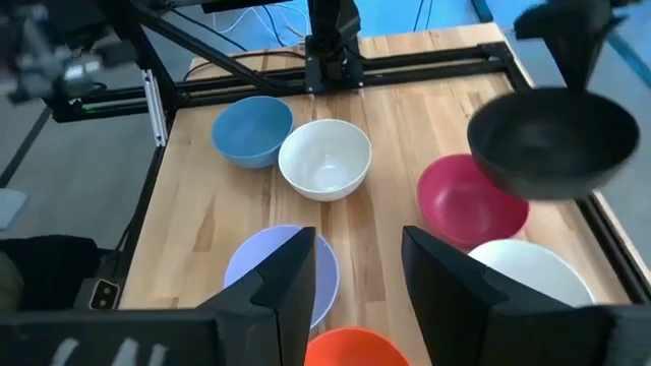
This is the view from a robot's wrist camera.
**Question:** Relative to the camera, is the spot at (590, 223) nearer than the lifted black bowl at (551, 142)?
**Answer:** no

**Question:** Relative to the camera, is the magenta bowl at (463, 203) nearer than the spot at (39, 141)?
**Answer:** yes

**Question:** Relative to the camera, is the spot at (353, 189) nearer than the spot at (38, 162)?
**Answer:** yes

**Question:** Relative to the camera, is the lavender bowl at (262, 246) nearer than the spot at (277, 166)?
**Answer:** yes

**Question:** Relative to the camera, is the spot at (432, 51) nearer than the spot at (484, 198)?
**Answer:** no

**Question:** Calculate the distance from the lavender bowl at (262, 246) to the magenta bowl at (463, 203). [cm] Digits only.
**Answer:** 31.9

**Question:** The lifted black bowl at (551, 142) is how far from the spot at (38, 162)? [cm] Digits only.
**Answer:** 255.8

**Question:** How much distance lies between the spot at (277, 166) and the spot at (590, 223), point to point? [cm] Digits only.
**Answer:** 52.1

